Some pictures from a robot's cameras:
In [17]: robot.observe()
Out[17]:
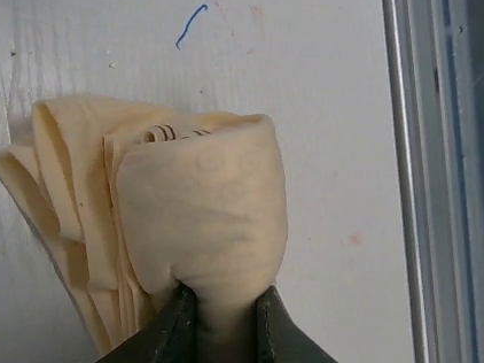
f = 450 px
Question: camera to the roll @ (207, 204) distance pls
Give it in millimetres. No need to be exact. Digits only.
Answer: 120

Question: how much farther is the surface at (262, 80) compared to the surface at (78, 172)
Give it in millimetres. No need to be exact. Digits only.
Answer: 64

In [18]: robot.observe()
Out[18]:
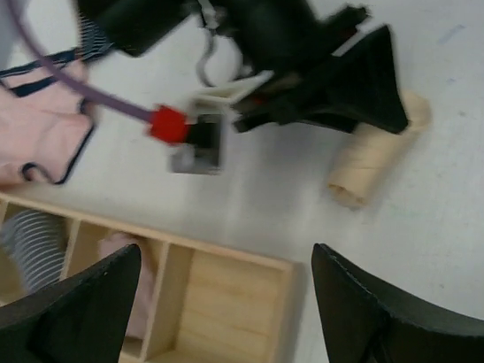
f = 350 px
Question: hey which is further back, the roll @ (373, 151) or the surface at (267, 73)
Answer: roll @ (373, 151)

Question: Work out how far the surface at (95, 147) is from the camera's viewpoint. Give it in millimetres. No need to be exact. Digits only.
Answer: 422

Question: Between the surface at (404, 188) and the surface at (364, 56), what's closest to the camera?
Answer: surface at (364, 56)

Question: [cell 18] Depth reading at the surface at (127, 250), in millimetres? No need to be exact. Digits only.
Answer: 132

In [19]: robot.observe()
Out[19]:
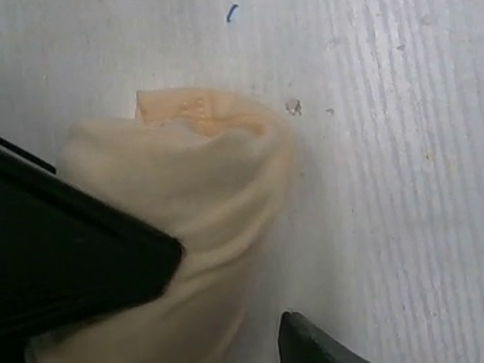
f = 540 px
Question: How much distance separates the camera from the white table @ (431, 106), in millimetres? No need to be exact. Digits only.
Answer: 148

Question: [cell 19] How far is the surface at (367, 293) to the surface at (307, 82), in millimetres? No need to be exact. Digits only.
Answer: 60

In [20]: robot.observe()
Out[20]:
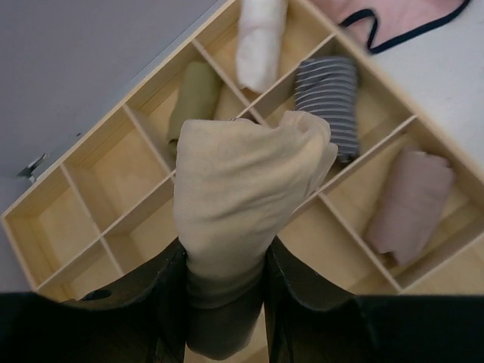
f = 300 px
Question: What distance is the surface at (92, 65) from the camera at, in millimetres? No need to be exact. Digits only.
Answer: 366

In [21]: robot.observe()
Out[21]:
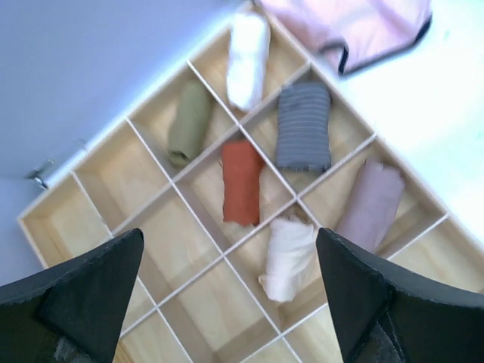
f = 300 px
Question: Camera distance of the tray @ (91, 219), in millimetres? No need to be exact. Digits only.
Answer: 441

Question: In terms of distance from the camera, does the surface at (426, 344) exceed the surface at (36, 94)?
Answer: Nope

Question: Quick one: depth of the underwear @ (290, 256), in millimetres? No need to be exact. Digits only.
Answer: 320

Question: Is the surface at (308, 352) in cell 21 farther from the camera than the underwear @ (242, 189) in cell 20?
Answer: Yep

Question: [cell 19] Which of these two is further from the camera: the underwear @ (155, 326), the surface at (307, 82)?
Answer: surface at (307, 82)

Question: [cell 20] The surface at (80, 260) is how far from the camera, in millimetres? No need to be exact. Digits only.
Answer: 345

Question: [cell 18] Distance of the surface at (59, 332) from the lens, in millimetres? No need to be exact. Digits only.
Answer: 80

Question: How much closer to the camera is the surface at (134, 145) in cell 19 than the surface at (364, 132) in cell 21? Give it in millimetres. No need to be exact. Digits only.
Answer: 227

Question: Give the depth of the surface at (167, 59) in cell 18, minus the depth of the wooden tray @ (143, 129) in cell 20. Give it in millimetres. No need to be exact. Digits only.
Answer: 67

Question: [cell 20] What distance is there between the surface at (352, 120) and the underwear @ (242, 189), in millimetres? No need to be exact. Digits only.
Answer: 218

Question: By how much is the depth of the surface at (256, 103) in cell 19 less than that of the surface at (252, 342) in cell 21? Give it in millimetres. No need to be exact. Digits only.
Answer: 219

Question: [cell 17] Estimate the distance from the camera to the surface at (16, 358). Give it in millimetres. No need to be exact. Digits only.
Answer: 124

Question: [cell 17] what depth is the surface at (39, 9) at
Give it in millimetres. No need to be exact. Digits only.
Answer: 138

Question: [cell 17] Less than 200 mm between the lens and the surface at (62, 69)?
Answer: Yep

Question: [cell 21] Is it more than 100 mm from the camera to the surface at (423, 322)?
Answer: Nope

